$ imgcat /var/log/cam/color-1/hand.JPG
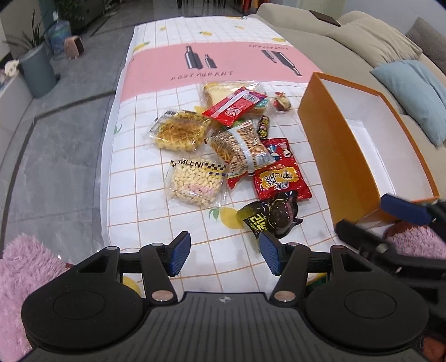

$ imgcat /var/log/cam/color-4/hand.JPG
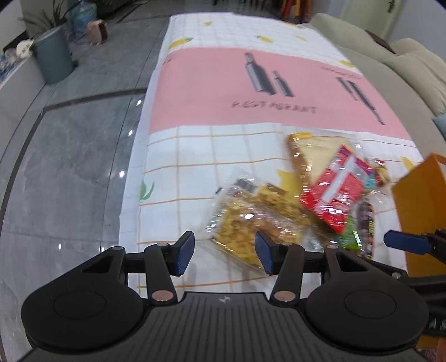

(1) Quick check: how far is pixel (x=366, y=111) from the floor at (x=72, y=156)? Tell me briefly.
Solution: Estimated: 1.045 m.
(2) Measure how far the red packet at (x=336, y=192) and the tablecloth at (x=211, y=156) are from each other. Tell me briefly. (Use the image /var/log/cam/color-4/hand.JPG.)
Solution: Around 0.165 m, point to point.
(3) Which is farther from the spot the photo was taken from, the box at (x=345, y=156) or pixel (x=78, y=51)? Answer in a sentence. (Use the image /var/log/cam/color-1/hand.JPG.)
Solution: Pixel (x=78, y=51) lies farther out.
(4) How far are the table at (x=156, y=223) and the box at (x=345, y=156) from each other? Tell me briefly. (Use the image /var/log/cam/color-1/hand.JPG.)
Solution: ~0.307 m
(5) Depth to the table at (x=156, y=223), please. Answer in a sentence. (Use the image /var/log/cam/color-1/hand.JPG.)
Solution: Its depth is about 0.292 m.
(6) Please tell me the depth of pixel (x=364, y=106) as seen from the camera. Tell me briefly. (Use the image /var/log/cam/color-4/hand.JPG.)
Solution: 0.407 m or so.
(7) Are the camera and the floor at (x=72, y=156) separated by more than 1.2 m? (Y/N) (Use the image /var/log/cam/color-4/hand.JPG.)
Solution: N
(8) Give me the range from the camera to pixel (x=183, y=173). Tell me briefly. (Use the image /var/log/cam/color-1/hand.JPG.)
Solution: Roughly 0.313 m.
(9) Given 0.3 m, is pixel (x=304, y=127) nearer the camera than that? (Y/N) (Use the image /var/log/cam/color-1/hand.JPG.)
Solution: N
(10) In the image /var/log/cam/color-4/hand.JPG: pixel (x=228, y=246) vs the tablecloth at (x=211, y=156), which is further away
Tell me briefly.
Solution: The tablecloth at (x=211, y=156), I'd say.
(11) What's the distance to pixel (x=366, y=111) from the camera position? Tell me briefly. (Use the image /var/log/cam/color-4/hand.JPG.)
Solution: Estimated at 0.396 m.
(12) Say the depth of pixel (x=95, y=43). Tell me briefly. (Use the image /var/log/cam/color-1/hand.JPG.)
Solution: Around 1.502 m.
